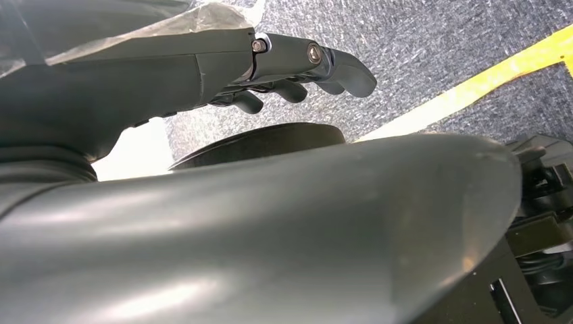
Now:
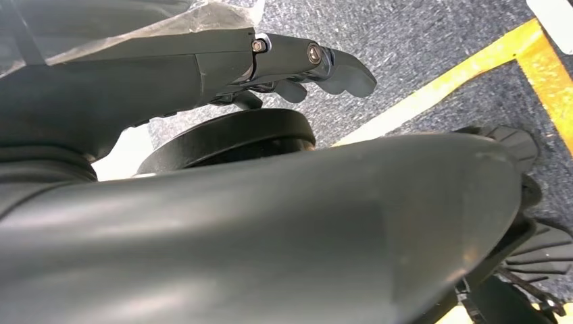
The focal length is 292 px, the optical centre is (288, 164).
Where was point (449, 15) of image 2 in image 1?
[488, 10]
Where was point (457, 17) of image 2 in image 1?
[498, 12]
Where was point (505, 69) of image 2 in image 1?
[550, 72]
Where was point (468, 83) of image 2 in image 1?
[505, 86]
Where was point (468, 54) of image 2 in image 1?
[508, 54]
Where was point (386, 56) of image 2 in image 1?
[415, 52]
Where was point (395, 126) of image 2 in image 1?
[420, 128]
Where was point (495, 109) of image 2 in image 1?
[534, 116]
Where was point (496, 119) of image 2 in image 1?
[534, 127]
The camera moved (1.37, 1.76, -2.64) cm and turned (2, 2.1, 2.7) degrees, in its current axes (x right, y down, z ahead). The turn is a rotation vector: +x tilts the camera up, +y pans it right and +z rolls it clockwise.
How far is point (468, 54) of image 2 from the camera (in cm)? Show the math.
Match in image 1: (508, 54)
Lens distortion: small
Corrected for the turn = (508, 54) rotated by (-2, -2.1, -2.7) degrees = (484, 59)
Shift in x = 484 - 468 = 16 px
Pixels from centre = 484 - 288 = 196 px
Depth = (focal length * move right - pixels from centre * move ahead) / shift = (292 * 1.37 - 196 * (-2.64)) / 16 = (400.04 - (-517.44)) / 16 = 917.48 / 16 = 57.3 cm
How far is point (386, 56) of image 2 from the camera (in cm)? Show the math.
Match in image 1: (415, 52)
Lens distortion: small
Corrected for the turn = (415, 52) rotated by (-2, -2.1, -2.7) degrees = (396, 60)
Shift in x = 396 - 386 = 10 px
Pixels from centre = 396 - 288 = 108 px
Depth = (focal length * move right - pixels from centre * move ahead) / shift = (292 * 1.37 - 108 * (-2.64)) / 10 = (400.04 - (-285.12)) / 10 = 685.16 / 10 = 68.5 cm
